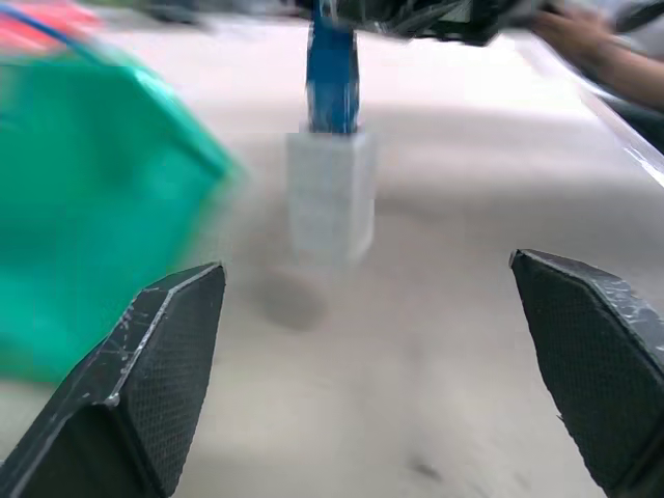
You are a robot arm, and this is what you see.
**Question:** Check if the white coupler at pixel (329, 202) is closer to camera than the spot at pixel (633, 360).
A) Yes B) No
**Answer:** B

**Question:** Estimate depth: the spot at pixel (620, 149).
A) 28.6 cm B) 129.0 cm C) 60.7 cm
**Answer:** A

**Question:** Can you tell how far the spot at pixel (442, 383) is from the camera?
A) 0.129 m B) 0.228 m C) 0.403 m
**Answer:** A

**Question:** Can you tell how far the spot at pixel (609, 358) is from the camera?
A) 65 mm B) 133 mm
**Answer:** A

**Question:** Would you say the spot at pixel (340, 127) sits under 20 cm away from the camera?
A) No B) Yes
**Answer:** B

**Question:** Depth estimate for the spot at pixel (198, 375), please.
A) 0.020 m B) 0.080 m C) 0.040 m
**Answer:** B

